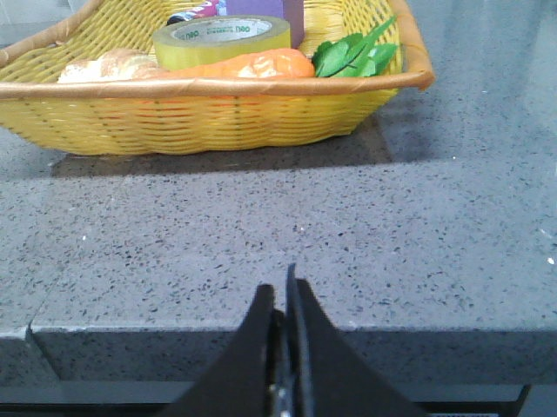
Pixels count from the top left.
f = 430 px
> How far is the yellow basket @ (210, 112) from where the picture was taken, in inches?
9.9 in
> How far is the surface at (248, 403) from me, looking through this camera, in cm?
6.4 cm
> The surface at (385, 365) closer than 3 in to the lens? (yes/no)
no
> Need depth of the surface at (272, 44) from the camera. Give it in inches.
12.6 in
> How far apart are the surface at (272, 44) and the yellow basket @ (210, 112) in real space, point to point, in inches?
3.9 in
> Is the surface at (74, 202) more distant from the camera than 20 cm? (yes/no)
yes
